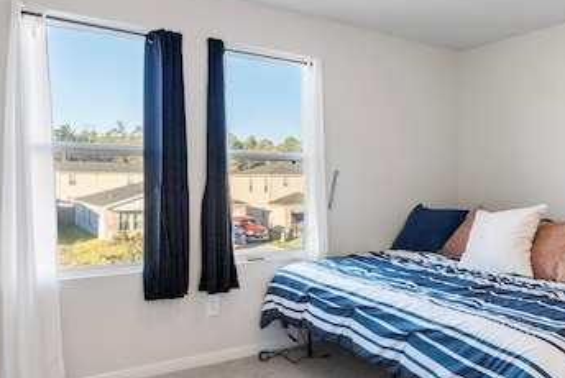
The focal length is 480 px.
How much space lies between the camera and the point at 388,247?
12.7 feet

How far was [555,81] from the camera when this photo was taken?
3.43 meters

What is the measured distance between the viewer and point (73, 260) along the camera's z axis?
2.85 meters

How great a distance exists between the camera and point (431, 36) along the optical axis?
3.83m

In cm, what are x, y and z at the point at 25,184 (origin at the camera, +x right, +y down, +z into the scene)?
(-128, -2, 255)

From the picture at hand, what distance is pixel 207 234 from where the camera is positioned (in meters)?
3.05

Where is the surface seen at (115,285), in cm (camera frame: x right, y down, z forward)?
(-95, 55, 288)

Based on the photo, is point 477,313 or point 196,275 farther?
point 196,275

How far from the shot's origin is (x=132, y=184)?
9.83ft

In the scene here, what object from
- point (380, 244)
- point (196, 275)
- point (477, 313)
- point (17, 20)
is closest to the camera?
point (477, 313)

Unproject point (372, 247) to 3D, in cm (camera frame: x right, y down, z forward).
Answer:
(73, 47, 380)

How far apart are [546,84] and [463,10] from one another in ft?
3.03

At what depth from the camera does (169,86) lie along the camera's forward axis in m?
2.90

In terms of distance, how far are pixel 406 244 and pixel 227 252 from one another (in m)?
1.48

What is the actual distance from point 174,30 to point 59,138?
0.92 m

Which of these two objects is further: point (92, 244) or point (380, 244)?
point (380, 244)

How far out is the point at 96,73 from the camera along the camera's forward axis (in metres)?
2.89

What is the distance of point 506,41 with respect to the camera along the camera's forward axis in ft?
12.5

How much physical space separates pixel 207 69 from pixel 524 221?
2226mm

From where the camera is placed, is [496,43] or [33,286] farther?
[496,43]

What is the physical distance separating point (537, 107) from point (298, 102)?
6.14 ft

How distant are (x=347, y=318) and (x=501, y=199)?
6.63 ft

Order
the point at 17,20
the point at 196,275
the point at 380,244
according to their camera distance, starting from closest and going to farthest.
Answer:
1. the point at 17,20
2. the point at 196,275
3. the point at 380,244
